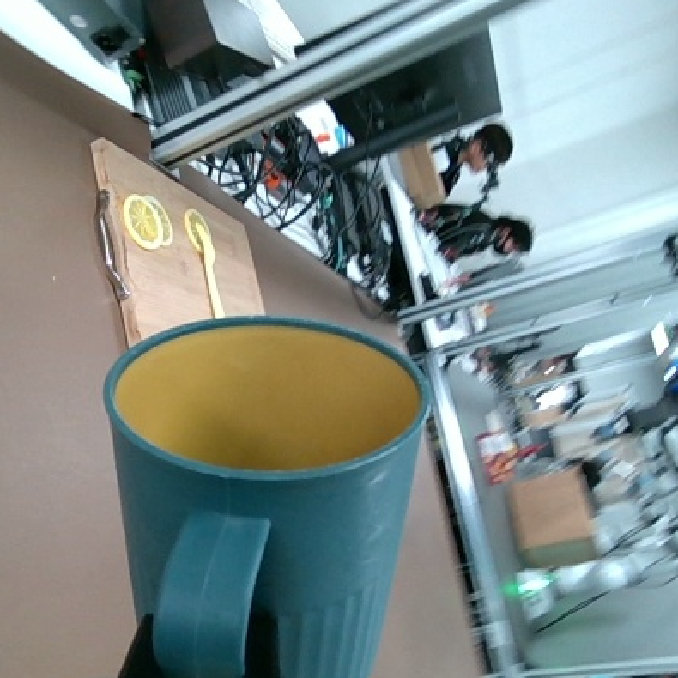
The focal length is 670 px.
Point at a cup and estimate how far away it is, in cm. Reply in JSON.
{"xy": [265, 433], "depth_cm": 20.9}
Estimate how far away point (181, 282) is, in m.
0.742
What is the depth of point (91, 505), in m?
0.549
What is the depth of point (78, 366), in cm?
57.7
